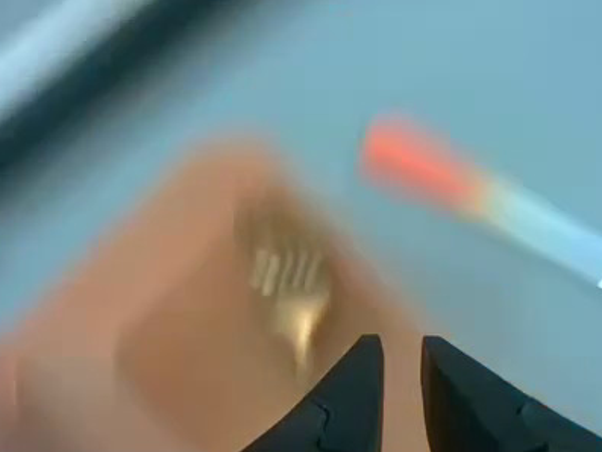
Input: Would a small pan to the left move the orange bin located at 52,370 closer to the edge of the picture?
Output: No.
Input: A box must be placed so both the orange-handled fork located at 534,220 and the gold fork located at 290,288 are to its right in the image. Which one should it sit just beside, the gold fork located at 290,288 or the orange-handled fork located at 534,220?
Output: The gold fork.
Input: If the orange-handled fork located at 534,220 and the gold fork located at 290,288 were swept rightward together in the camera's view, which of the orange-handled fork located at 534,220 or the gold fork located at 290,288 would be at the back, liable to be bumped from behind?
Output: The gold fork.
